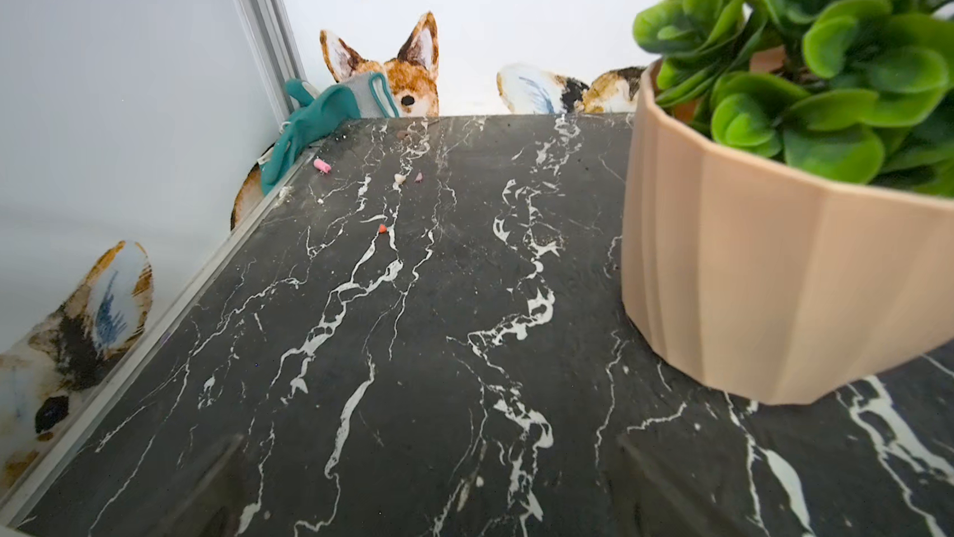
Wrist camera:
sideways offset the potted plant vs gripper
Round it. Say it as you would aloud. -> right by eleven centimetres
In the wrist camera's image, what's the vertical gap between the potted plant and the gripper's pointing direction? Round it. Say it as you would aloud. -> up by five centimetres
i need the depth for the potted plant
Round it. Say it as you would aloud. -> eleven centimetres
